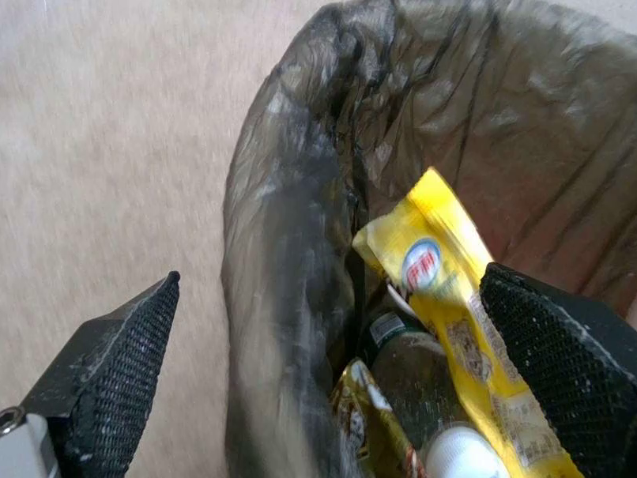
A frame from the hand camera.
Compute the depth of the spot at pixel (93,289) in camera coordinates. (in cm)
38.0 centimetres.
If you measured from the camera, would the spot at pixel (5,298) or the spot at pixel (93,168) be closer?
The spot at pixel (5,298).
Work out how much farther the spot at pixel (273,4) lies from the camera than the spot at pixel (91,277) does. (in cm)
33.1 centimetres.
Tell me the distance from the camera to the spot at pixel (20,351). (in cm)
33.7 centimetres.
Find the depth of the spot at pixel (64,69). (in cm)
52.9 centimetres.
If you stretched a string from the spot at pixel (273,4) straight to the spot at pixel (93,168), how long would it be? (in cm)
41.8 centimetres.
